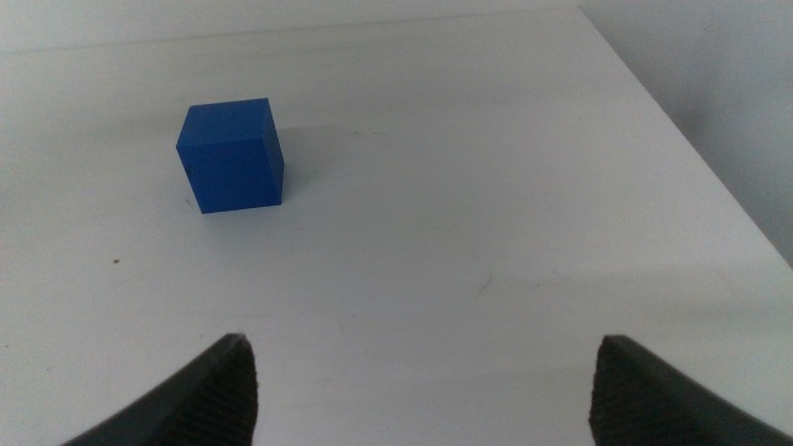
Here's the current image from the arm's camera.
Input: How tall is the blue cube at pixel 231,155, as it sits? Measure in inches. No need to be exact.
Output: 2 in
